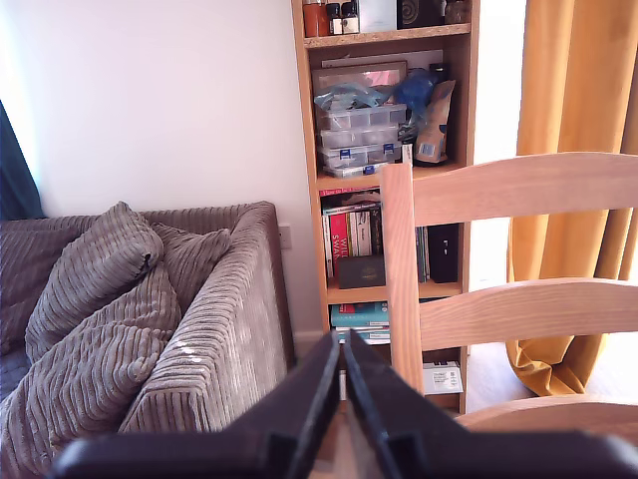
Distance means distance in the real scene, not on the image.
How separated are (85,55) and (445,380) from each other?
4.582 ft

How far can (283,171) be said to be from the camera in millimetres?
1373

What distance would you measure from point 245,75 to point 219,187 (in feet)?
1.116

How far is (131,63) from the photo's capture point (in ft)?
4.182

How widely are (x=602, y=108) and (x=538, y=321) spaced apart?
63.4cm

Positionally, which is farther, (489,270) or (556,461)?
(489,270)

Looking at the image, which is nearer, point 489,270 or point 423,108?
point 423,108

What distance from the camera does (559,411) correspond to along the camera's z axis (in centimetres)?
46.3

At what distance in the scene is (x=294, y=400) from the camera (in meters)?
0.089

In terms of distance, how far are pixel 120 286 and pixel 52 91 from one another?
656 millimetres

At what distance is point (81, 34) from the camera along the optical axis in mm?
1247

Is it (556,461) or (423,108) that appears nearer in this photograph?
(556,461)

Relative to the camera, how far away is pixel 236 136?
4.400ft

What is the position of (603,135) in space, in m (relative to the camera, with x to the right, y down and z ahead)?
(0.564, -0.206, 0.909)

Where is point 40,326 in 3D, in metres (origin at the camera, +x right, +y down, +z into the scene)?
(-0.678, 0.215, 1.091)

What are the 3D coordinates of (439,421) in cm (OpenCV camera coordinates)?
(2.1, 3.3, 8.0)

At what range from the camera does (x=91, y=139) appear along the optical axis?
135.5 centimetres

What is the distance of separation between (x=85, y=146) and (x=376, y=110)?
0.879 metres

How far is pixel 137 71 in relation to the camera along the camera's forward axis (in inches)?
50.49

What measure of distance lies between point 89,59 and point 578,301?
1.345 meters

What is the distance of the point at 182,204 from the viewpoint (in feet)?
4.659

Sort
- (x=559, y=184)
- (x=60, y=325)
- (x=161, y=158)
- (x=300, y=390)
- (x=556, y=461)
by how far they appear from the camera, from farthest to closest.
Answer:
(x=161, y=158) > (x=60, y=325) > (x=559, y=184) > (x=300, y=390) > (x=556, y=461)

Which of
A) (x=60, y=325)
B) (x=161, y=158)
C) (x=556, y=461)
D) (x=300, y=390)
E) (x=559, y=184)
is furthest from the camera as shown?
(x=161, y=158)
